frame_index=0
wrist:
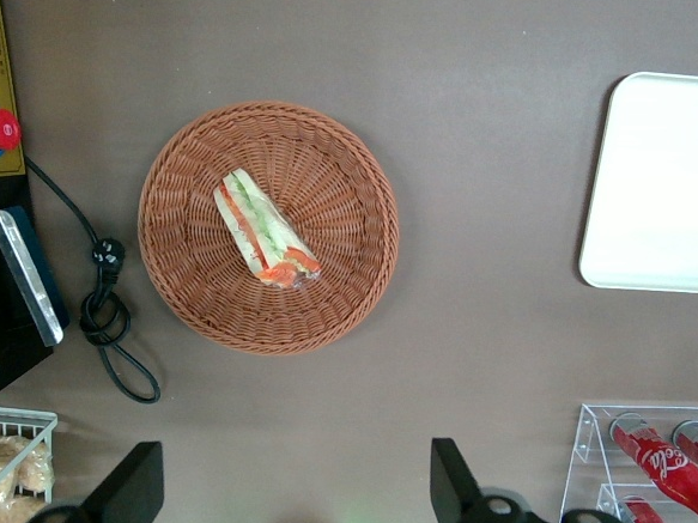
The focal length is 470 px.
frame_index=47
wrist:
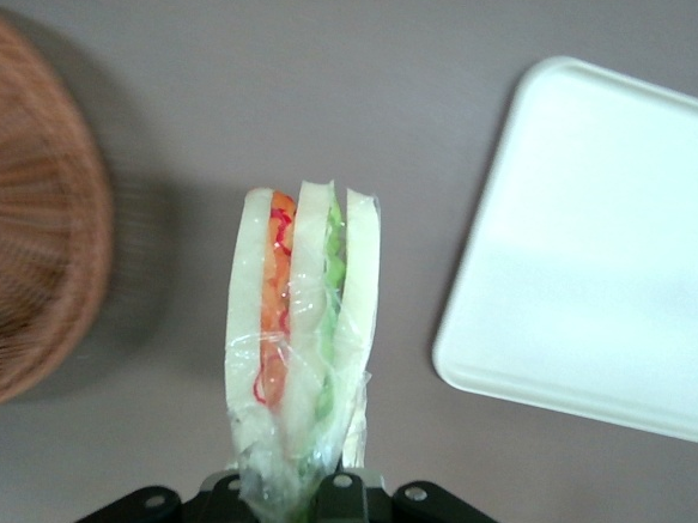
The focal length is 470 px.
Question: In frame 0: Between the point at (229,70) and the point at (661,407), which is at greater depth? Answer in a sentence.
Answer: It would be the point at (661,407).

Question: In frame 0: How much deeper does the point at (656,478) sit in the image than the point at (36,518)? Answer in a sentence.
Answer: My estimate is 46.2 cm.

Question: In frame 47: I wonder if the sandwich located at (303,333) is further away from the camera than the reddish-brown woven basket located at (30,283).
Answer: Nope

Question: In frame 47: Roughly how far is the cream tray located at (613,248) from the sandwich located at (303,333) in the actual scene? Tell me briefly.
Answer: Just about 33.0 cm.

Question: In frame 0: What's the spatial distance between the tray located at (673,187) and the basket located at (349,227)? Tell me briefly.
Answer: About 41.3 cm apart.

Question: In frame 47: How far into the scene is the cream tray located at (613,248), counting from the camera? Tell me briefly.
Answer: Looks like 36.6 cm.

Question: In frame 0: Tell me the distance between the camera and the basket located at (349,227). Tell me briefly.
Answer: Close to 56.8 cm.

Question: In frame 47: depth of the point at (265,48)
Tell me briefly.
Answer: Around 32.5 cm.

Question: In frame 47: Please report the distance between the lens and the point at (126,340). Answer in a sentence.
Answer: The point at (126,340) sits about 37.1 cm away.

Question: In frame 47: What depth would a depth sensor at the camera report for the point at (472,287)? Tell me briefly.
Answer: Looks like 36.9 cm.

